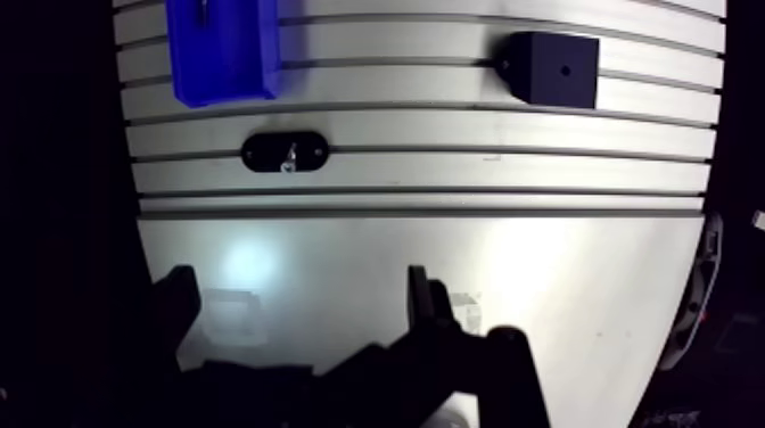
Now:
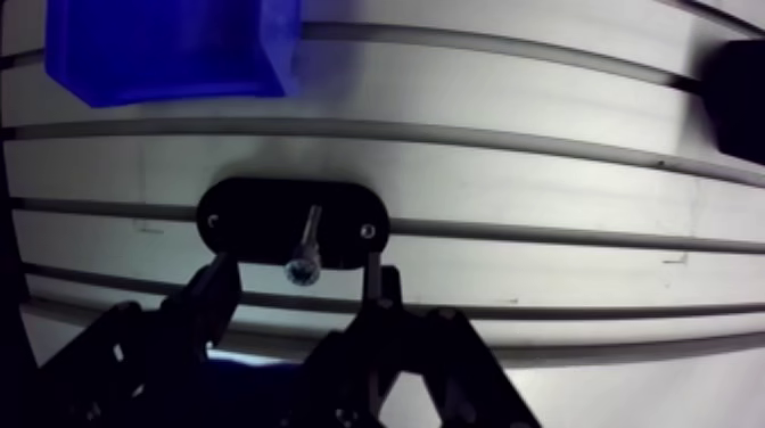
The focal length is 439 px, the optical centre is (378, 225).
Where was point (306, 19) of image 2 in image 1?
[283, 60]
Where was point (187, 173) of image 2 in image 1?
[235, 134]
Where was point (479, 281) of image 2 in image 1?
[378, 173]
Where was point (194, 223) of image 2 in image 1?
[240, 157]
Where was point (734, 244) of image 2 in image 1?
[546, 149]
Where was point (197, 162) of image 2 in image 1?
[239, 128]
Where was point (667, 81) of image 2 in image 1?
[472, 62]
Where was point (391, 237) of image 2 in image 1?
[329, 154]
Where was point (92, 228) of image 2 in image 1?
[183, 166]
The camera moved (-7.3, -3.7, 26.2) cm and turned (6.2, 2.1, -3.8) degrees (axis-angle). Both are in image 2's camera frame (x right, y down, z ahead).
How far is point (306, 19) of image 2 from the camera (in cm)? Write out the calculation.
In image 1: (283, 60)
Lens distortion: too large to triangulate
Depth by eye ≈ 19.9 cm
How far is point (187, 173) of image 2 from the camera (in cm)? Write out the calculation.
In image 1: (235, 134)
Lens distortion: too large to triangulate
Depth by eye ≈ 22.5 cm
